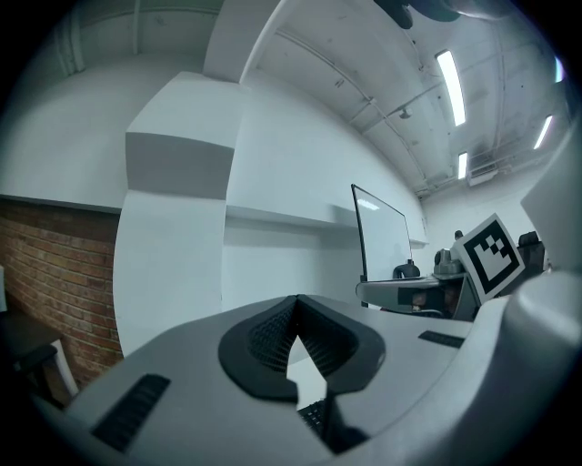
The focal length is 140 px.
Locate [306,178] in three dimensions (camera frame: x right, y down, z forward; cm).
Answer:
(8.8, -33.3, 84.8)

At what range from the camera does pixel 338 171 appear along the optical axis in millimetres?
1094

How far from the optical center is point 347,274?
1082 millimetres

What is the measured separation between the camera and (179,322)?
338mm

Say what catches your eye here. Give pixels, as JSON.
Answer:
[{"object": "keyboard", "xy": [314, 416]}]

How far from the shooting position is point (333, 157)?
1112mm

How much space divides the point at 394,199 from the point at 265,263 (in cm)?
215.8

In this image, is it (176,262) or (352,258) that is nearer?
(176,262)

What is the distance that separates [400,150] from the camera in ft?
6.704

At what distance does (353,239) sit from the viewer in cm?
121.6

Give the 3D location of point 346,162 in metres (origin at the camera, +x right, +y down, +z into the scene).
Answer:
(0.520, -0.671, 1.221)

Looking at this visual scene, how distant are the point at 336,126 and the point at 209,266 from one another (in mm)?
1883

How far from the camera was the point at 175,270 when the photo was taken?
1.240 ft

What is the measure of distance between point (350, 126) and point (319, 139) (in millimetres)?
1119

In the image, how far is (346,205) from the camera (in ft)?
3.337

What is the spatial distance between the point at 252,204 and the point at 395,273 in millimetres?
1205

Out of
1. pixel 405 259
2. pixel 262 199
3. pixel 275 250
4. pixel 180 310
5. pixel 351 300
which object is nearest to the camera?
pixel 180 310

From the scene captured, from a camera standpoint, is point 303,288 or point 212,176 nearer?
point 212,176
